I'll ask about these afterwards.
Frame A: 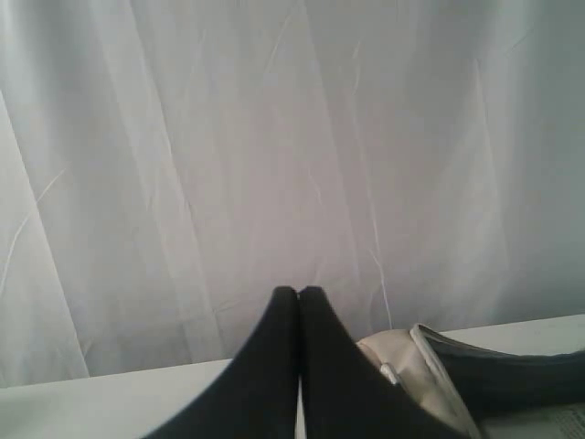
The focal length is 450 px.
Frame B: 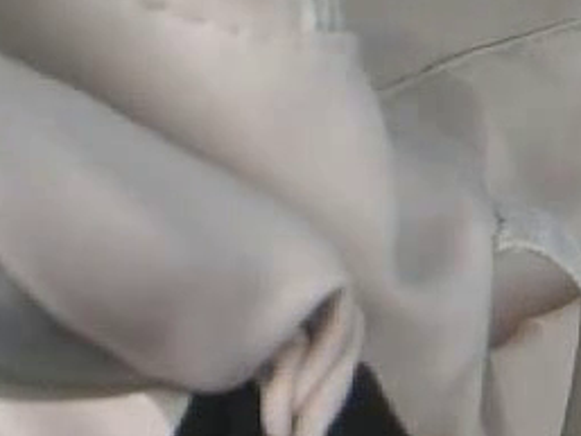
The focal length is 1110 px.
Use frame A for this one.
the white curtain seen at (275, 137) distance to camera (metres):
0.734
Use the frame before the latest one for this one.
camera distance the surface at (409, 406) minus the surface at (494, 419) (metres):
-0.351
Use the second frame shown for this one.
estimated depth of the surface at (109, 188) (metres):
0.111
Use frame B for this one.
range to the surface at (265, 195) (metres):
0.121
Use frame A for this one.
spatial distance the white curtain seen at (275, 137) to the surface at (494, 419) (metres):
0.487
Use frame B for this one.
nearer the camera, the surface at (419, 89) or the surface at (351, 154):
surface at (351, 154)
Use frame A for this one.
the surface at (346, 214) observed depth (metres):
0.761
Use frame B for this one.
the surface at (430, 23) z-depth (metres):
0.280
